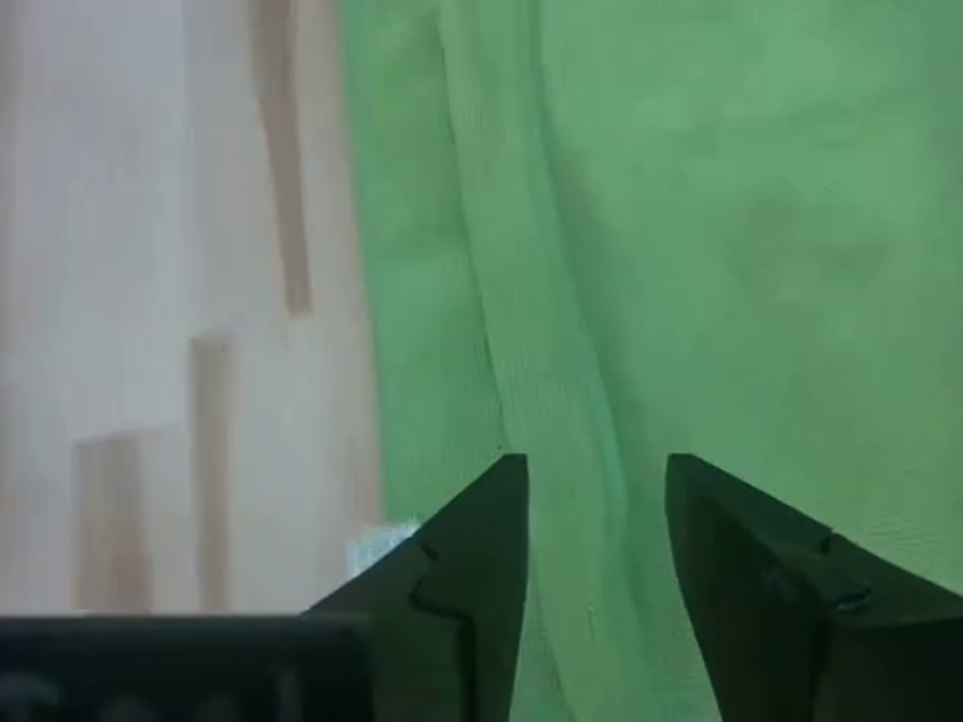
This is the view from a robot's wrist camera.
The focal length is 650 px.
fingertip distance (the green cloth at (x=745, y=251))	104 millimeters.
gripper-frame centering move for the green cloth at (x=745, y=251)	Right: 49 millimeters and up: 20 millimeters.
